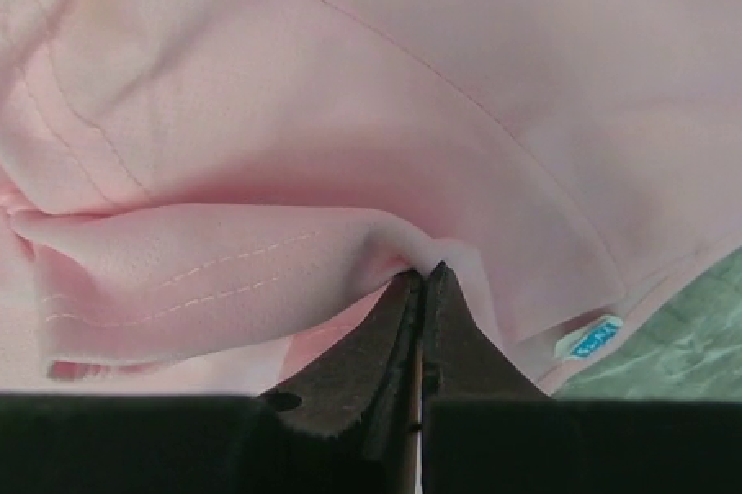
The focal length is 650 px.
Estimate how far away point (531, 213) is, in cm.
19.2
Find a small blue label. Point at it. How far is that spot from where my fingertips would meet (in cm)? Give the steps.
Where the fingertips would meet: at (426, 279), depth ≈ 14.9 cm
Small blue label: at (608, 326), depth ≈ 23.6 cm
Forward = object depth − fingertip depth = 23.6 − 14.9 = 8.7 cm
Right of the fingertips ≈ 6.4 cm
Down from the fingertips ≈ 2.8 cm
Distance = √(forward² + right² + down²) = √(8.7² + 6.4² + 2.8²) = 11.2 cm
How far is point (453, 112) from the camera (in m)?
0.166
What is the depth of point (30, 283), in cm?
14.8
